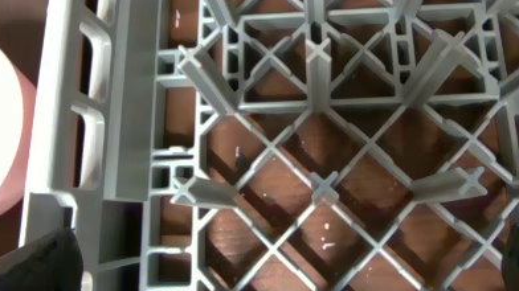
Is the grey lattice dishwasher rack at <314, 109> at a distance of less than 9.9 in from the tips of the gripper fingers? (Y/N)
Y

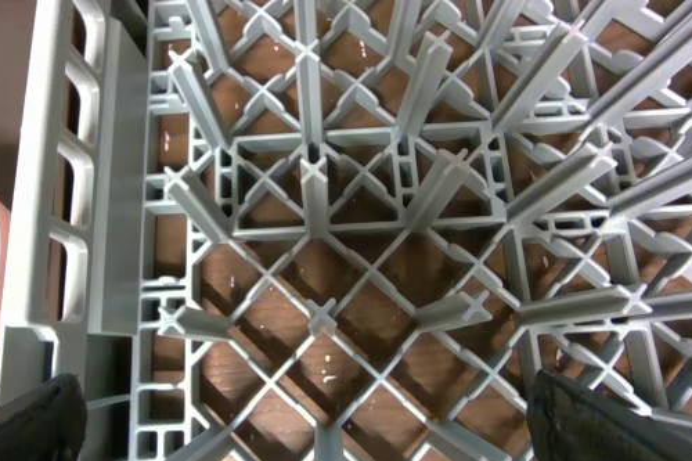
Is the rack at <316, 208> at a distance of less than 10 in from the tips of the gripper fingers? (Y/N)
Y

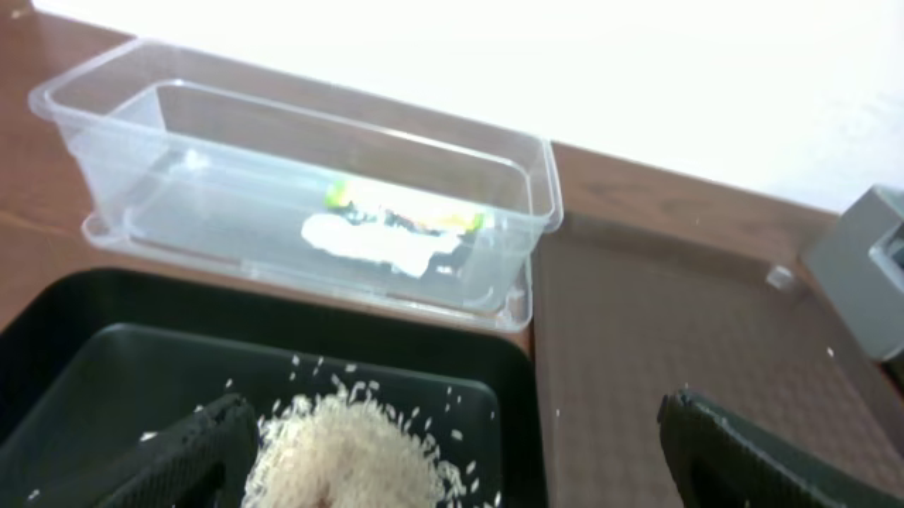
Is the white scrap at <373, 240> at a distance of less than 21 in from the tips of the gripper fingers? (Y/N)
Y

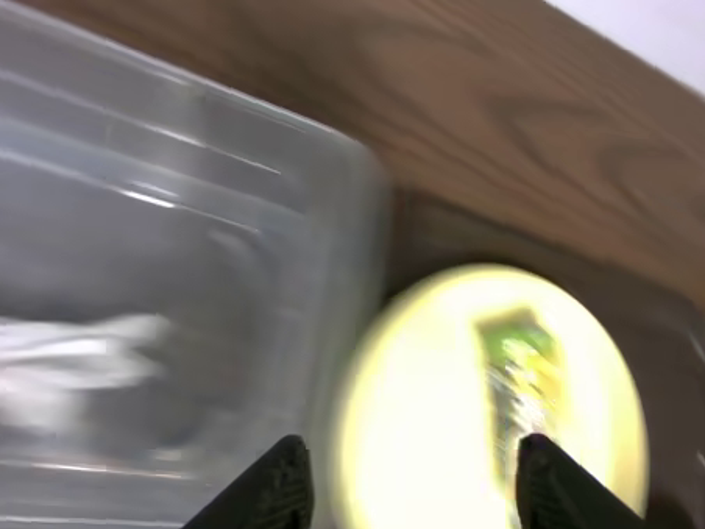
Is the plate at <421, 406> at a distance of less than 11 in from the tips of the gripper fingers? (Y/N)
Y

